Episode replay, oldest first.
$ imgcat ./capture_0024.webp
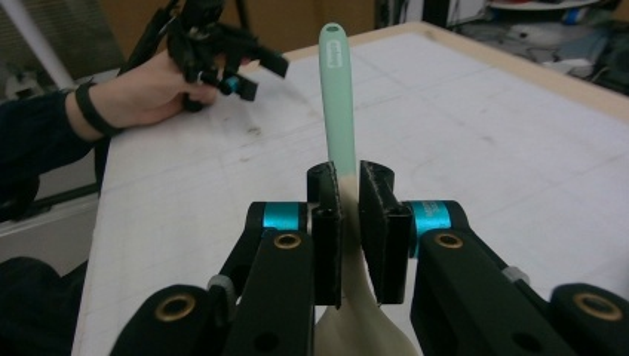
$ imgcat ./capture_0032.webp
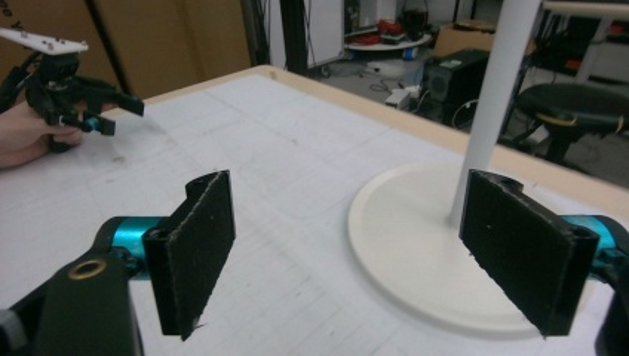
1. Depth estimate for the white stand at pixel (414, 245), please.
11.0 inches.
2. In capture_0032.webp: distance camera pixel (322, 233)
12.5 inches.
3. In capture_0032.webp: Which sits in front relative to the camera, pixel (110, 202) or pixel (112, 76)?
Pixel (110, 202).
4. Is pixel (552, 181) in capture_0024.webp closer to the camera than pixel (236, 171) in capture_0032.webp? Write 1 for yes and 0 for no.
1
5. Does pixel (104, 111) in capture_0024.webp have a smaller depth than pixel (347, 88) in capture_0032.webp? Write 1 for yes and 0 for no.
1
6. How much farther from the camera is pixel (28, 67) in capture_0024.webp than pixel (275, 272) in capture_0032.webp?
67.0 inches.
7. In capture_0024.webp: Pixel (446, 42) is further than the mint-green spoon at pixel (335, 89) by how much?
17.6 inches.
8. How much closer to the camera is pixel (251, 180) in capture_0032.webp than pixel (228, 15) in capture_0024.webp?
49.9 inches.
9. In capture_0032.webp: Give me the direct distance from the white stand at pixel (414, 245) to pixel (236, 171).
9.5 inches.
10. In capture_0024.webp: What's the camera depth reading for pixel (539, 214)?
9.7 inches.
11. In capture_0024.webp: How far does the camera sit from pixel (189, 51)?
13.4 inches.
